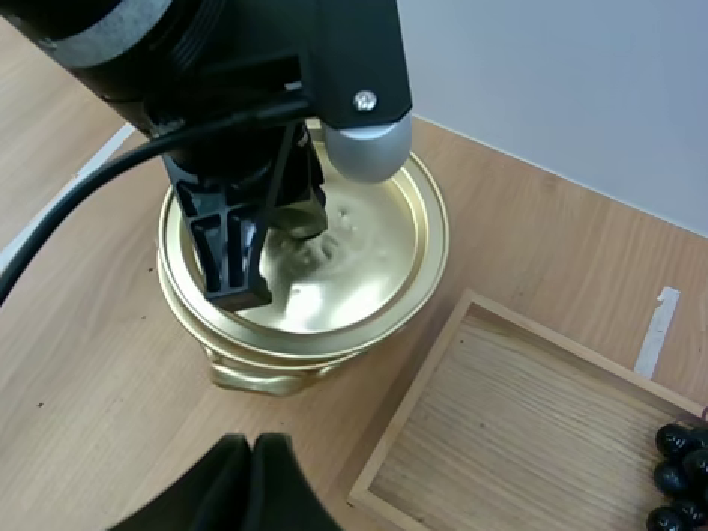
What distance is point (307, 297) from the camera at? I need it in metres. A rough figure will do. Digits only. 0.34
What distance is point (110, 519) from the camera at? I need it in metres. A rough figure will do. Digits only. 0.34
What distance is point (101, 408) from the camera at? I need it in metres. A rough figure will do. Digits only. 0.38
What distance is point (274, 18) from the camera at? I need it in metres. A rough figure will do. Digits only. 0.18
What distance is point (361, 276) from the camera at? I need it in metres. A rough figure will do. Digits only. 0.35
What distance is point (101, 80) from the camera at? I need it in metres. A rough figure will do. Digits only. 0.17
Is the camera more than 0.34 m away from point (84, 74)? no
